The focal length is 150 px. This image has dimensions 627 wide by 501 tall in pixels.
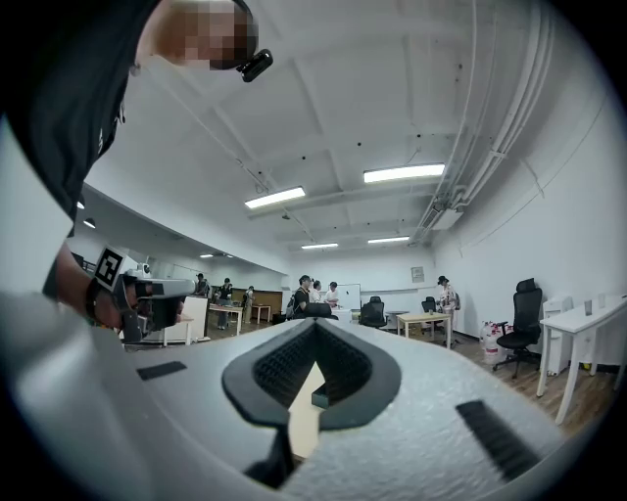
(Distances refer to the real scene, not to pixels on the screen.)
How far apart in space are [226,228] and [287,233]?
258.4cm

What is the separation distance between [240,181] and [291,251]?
4123 mm

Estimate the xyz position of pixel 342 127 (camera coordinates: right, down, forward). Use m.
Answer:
(0.477, -2.057, 2.099)

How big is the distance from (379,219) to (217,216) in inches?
183.46

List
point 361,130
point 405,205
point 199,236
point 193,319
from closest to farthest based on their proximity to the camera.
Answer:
1. point 193,319
2. point 361,130
3. point 199,236
4. point 405,205

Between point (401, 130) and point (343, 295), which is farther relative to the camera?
point (343, 295)

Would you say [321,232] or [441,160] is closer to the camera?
[441,160]

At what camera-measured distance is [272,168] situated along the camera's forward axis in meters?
3.012

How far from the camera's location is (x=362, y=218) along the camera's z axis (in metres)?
4.526

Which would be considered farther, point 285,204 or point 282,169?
point 285,204

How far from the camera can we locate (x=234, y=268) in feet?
22.244

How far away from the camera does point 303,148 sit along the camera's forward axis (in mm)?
2528

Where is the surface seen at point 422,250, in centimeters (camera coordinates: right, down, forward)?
(419.9, 10.4, 497.8)

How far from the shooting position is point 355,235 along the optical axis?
491.9 centimetres

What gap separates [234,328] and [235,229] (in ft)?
11.196

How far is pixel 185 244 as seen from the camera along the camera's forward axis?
5.604 metres

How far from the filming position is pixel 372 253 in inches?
221.59

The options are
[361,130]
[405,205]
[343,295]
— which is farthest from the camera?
[343,295]

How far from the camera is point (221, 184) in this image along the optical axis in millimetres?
3267

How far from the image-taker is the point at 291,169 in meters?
3.047

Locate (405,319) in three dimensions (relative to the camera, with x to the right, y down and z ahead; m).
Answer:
(1.874, 1.498, 2.594)

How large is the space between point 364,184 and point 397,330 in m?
4.753

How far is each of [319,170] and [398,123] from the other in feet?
5.917
